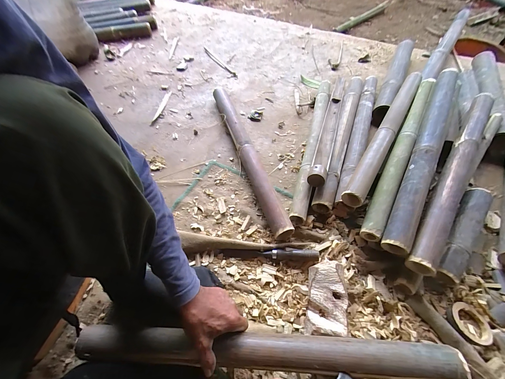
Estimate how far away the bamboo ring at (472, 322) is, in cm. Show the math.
Edge pixels: (452, 305), (490, 345)
Actual size: about 11.1 cm
Size in the image = sqrt((490 - 452)^2 + (345 - 305)^2) = 55 px
Focal length: about 220 px
Depth = focal length * actual size / size in the image = 220 * 11.1 / 55 = 44.4 cm
